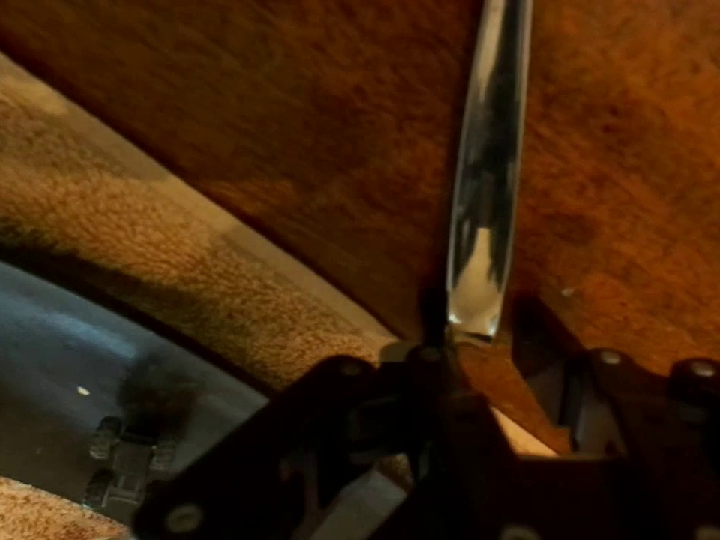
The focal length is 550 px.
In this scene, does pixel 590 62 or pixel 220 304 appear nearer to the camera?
pixel 590 62

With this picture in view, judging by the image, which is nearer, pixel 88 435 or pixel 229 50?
pixel 229 50

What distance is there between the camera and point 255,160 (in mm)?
143

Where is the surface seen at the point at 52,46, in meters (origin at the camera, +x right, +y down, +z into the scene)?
(-0.070, -0.051, 0.129)

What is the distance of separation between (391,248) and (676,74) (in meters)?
0.082

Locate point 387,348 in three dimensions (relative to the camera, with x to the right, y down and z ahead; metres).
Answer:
(0.009, 0.024, 0.170)

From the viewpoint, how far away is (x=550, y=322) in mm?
147

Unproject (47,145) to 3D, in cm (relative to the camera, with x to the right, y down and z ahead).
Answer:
(-7.6, -3.0, 13.7)

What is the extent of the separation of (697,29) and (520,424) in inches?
5.45

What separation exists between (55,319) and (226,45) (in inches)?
3.36

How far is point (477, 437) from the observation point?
0.091 metres

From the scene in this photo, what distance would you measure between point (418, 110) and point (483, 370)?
94 millimetres

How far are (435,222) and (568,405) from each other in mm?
58

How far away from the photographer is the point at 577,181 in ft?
0.463

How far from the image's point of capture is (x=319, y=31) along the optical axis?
12.3cm

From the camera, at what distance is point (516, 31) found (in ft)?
0.387

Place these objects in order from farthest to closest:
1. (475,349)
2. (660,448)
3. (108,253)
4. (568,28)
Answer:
1. (475,349)
2. (108,253)
3. (568,28)
4. (660,448)

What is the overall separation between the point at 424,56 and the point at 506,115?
0.023m

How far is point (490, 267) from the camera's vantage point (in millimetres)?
151

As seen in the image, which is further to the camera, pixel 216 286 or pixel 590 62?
pixel 216 286

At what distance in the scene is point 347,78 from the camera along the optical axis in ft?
0.423

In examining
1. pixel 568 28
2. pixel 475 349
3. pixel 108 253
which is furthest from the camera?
pixel 475 349

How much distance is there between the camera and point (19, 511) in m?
0.247
